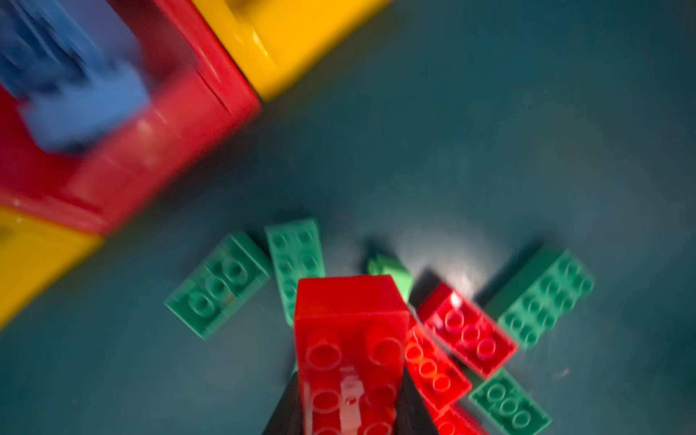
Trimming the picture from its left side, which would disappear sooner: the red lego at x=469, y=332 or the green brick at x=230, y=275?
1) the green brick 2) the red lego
1) the green brick
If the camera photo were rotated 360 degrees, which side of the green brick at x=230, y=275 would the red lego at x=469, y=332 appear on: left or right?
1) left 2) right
2) right
